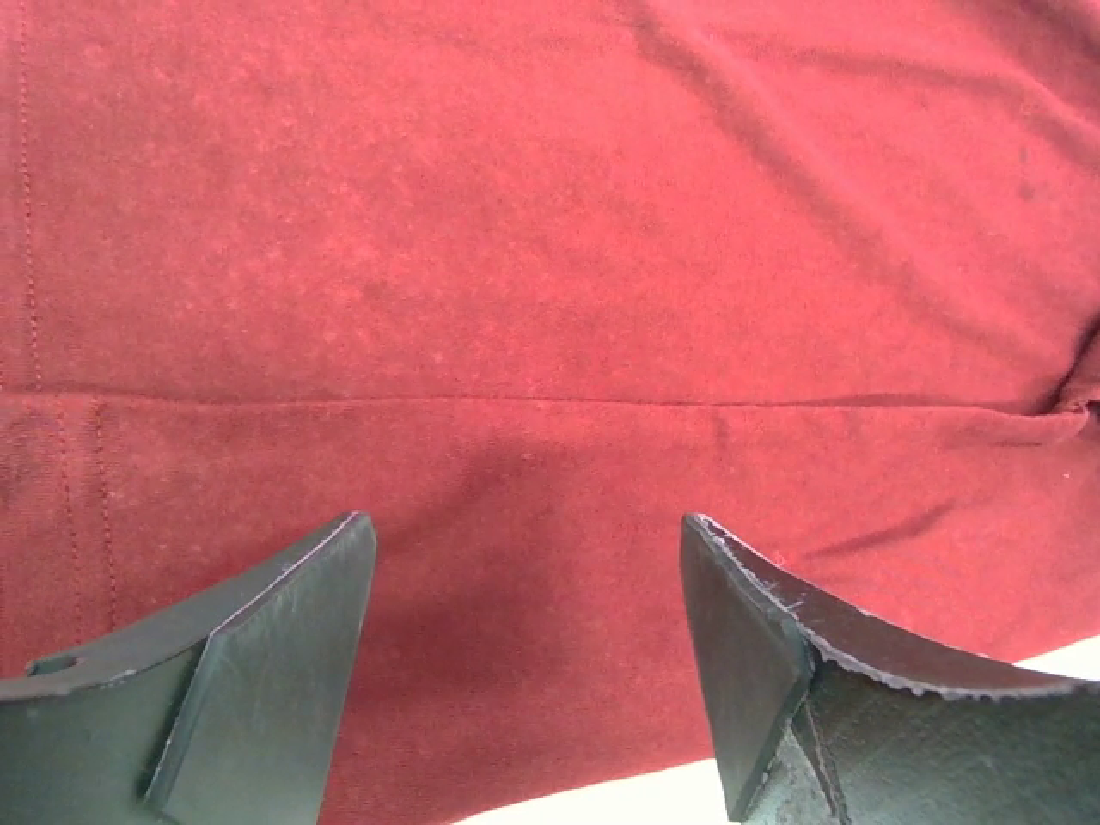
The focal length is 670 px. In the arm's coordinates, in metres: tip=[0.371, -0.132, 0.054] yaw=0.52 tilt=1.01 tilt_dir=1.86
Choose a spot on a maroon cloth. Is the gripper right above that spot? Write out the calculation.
Maroon cloth: at (525, 282)
Going straight down, the gripper lands at: (476, 523)
Gap right in the picture ≈ 0.013 m
Gap up in the picture ≈ 0.071 m
Picture right, in the arm's axes = (cos(yaw), sin(yaw)) = (cos(0.52), sin(0.52)) = (0.868, 0.497)
Picture up, in the arm's axes = (-sin(yaw), cos(yaw)) = (-0.497, 0.868)
Move = gap right × picture right + gap up × picture up = 0.013 × (0.868, 0.497) + 0.071 × (-0.497, 0.868) = (-0.024, 0.068) m
New position = tip + move = (0.371, -0.132) + (-0.024, 0.068) = (0.347, -0.064) m
Distance to move = √((-0.024)² + 0.068²) = 0.072 m
Lined up (within 0.02 m)? 0.072 ≥ 0.02, so no
